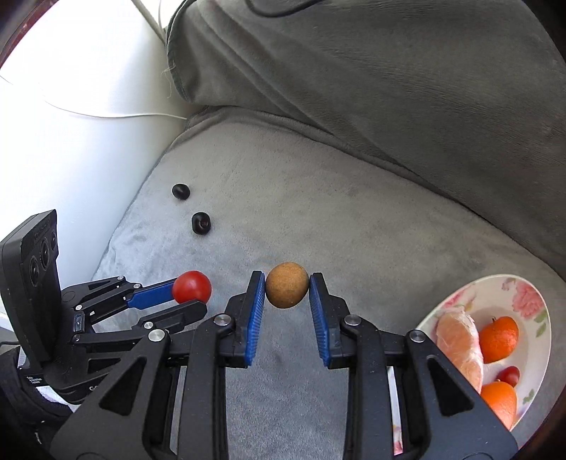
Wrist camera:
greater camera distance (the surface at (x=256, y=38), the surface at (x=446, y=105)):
the surface at (x=256, y=38)
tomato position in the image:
(x=191, y=287)
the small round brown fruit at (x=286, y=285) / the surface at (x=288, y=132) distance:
198mm
